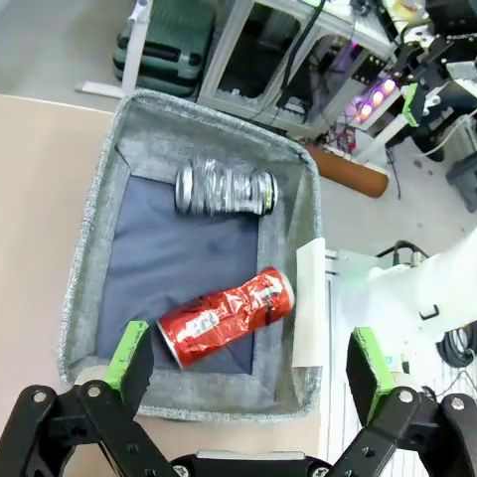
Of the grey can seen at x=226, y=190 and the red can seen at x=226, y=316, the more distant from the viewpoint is the grey can.
